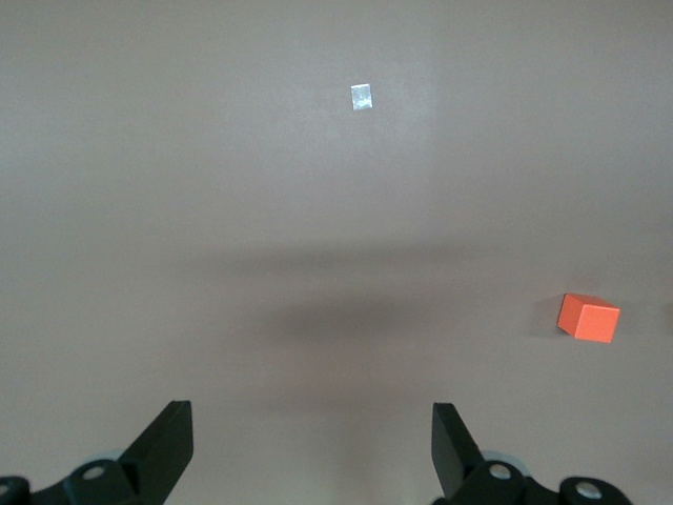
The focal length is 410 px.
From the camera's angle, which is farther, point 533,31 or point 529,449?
point 529,449

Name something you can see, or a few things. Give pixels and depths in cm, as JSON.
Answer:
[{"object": "orange cube", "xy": [590, 318], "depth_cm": 53.1}]

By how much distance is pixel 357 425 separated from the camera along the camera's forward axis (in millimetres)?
619

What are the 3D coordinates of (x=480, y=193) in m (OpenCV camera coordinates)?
(0.187, -0.085, 0.543)

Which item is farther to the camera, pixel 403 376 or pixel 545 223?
pixel 403 376

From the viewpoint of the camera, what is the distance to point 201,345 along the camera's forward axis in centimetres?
59.4

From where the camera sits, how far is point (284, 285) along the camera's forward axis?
573 mm

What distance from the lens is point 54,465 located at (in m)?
0.64

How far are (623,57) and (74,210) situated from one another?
744 mm

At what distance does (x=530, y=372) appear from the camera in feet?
1.96

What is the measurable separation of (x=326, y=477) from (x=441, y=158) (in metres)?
0.51

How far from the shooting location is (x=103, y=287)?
577 mm

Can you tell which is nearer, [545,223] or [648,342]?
[545,223]

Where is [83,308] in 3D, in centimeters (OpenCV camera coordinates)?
(-37.0, 7.5, 58.4)

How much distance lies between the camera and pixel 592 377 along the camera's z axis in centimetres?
59.9

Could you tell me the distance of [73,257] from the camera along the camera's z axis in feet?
1.86

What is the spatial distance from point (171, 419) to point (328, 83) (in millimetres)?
472

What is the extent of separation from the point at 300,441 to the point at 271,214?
0.35m
